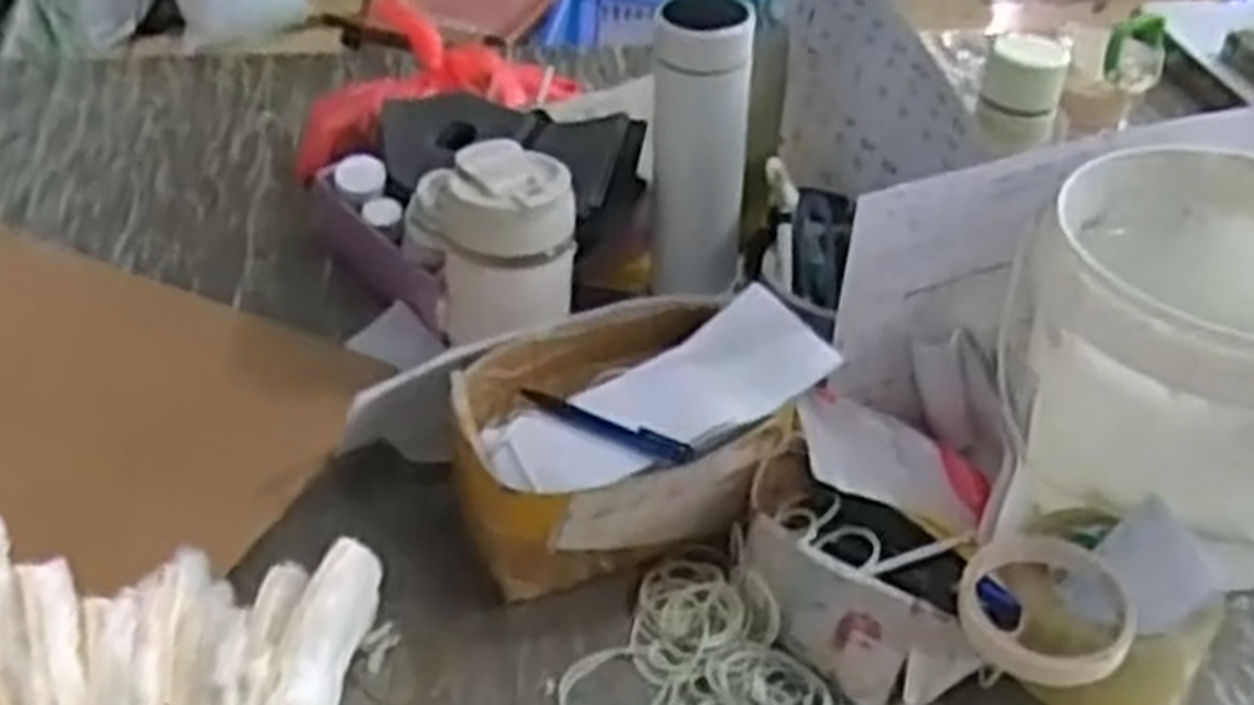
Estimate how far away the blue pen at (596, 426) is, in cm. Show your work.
Opposite edges: (520, 394), (691, 459)
True size parallel to the image plane ≈ 10.6 cm
Apparent size = sqrt((691 - 520)^2 + (459 - 394)^2) = 183 px
Focal length ≈ 1310 px
Distance from the camera = focal length * true size / apparent size = 1310 * 10.6 / 183 = 75.9 cm
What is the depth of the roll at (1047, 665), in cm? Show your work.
Opposite edges: (958, 611), (1135, 611)
True size parallel to the image plane ≈ 9.1 cm
Apparent size = 1135 - 958 = 177 px
Distance from the camera = focal length * true size / apparent size = 1310 * 9.1 / 177 = 67.4 cm
